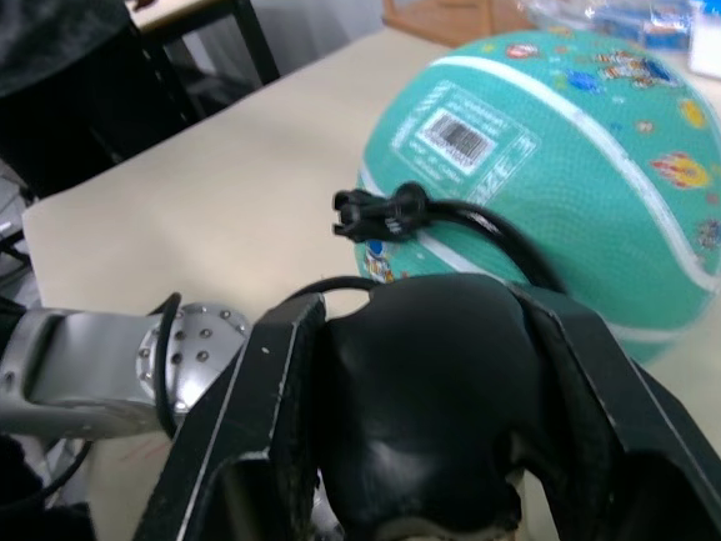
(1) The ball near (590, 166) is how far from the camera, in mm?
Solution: 170 mm.
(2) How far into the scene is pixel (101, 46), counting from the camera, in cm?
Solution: 89.5 cm.
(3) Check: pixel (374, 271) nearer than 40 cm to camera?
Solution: Yep.
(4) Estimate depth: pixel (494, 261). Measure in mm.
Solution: 174 mm.
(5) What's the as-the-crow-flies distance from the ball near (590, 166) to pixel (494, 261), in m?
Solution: 0.047 m.
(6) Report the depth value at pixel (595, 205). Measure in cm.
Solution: 17.0 cm.
